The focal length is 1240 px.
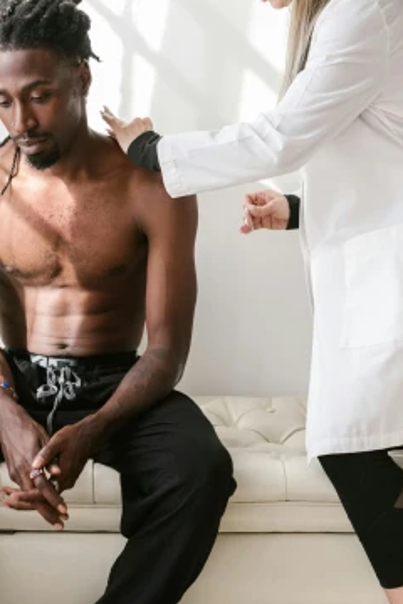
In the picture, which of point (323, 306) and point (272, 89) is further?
point (272, 89)

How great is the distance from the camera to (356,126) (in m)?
2.28

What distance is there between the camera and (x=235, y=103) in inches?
116

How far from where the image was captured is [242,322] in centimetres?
304

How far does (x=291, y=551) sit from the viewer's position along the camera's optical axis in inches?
94.0

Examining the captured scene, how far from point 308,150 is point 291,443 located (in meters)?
0.71

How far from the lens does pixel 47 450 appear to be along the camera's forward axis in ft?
7.45

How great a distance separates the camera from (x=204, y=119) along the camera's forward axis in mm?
2955

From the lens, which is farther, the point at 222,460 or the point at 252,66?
the point at 252,66

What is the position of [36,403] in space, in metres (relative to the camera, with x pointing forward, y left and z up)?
(2.52, 0.33, -0.20)

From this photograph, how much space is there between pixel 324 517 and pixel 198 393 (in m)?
0.77

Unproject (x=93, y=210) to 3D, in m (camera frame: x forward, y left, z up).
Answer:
(2.51, 0.22, 0.19)

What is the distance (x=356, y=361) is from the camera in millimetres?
2263

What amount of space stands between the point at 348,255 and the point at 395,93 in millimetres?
313

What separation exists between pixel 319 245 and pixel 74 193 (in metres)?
0.53

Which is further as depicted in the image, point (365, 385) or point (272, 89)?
point (272, 89)

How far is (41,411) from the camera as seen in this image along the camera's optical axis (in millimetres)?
2499

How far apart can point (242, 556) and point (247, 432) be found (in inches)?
14.5

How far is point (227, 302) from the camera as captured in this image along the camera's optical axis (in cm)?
304

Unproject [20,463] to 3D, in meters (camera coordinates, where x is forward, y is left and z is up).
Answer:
(2.29, 0.33, -0.29)

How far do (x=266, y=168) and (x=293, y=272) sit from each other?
0.86 meters
